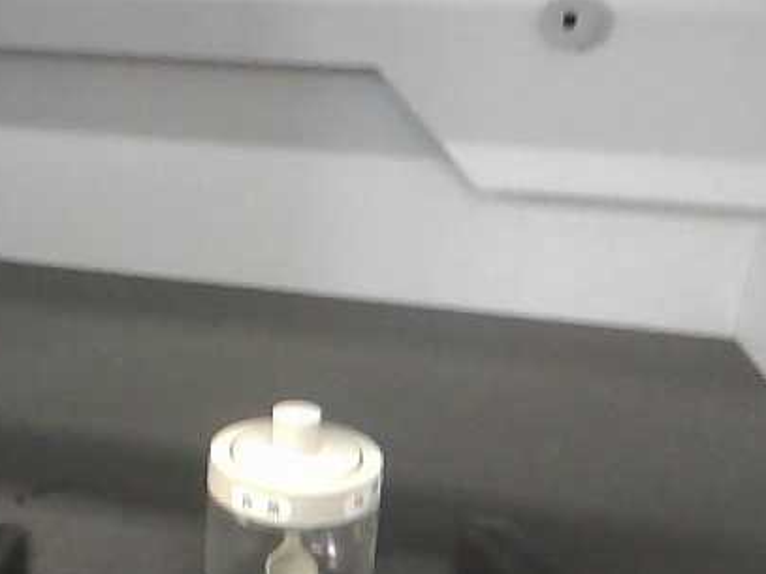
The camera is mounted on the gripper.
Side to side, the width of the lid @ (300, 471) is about 8 cm.
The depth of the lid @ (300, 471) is 41 cm.
